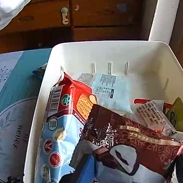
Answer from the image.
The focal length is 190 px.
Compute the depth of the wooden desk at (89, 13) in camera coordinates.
Roughly 87.7 cm
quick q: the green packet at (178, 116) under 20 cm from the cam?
No
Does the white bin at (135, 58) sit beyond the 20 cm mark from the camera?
Yes
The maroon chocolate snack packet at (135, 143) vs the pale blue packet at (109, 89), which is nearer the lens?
The maroon chocolate snack packet
